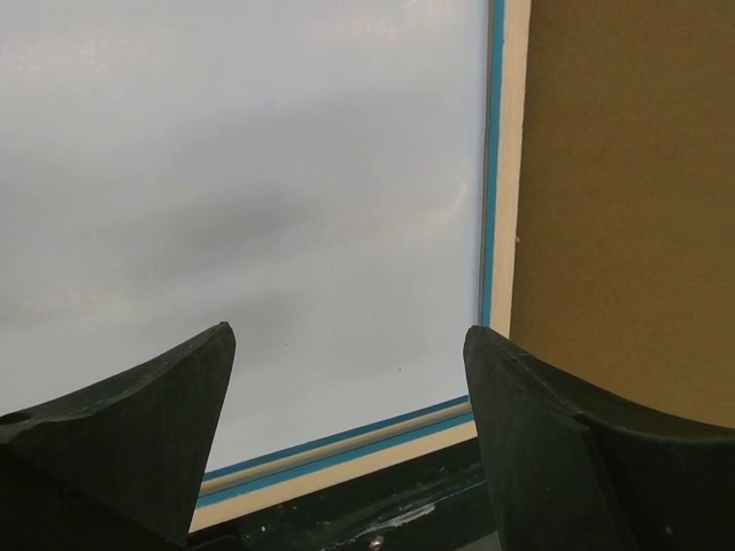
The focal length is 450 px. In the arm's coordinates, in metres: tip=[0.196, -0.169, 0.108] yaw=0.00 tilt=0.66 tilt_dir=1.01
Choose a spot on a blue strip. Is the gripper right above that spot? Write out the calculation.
Blue strip: pixel (494, 77)
Going straight down, the gripper lands at: (288, 263)
Error right in the picture ≈ 0.109 m
Error up in the picture ≈ 0.090 m
Picture right, in the arm's axes = (cos(yaw), sin(yaw)) = (cos(0.00), sin(0.00)) = (1.000, 0.000)
Picture up, in the arm's axes = (-sin(yaw), cos(yaw)) = (0.000, 1.000)
Move = error right × picture right + error up × picture up = 0.109 × (1.000, 0.000) + 0.090 × (0.000, 1.000) = (0.109, 0.090) m
Target = tip + move = (0.196, -0.169) + (0.109, 0.090) = (0.305, -0.079) m
Distance to move = √(0.109² + 0.090²) = 0.141 m
Lined up (within 0.02 m)? 0.141 ≥ 0.02, so no
